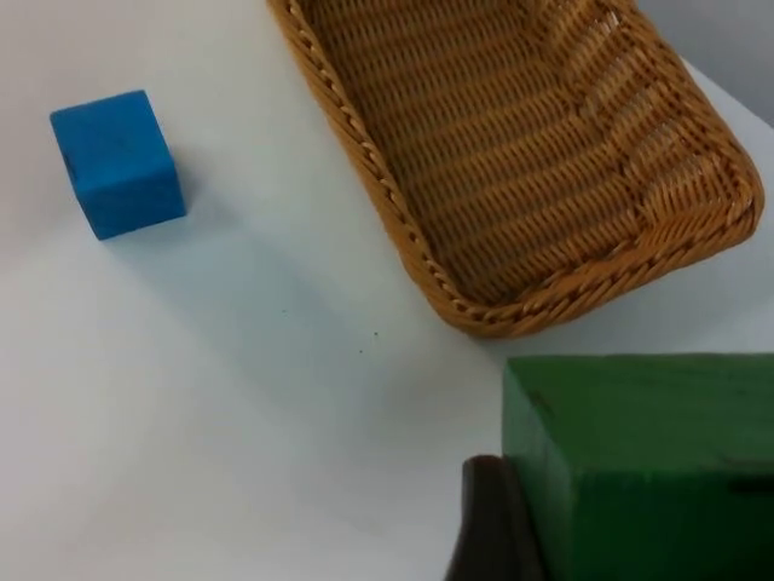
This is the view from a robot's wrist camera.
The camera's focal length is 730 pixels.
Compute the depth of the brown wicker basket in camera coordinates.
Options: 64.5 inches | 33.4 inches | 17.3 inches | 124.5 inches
17.3 inches
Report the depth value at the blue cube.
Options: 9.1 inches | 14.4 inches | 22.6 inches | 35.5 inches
14.4 inches
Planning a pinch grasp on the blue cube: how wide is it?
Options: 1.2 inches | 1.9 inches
1.9 inches
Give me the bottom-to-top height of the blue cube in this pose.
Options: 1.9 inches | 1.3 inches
1.9 inches
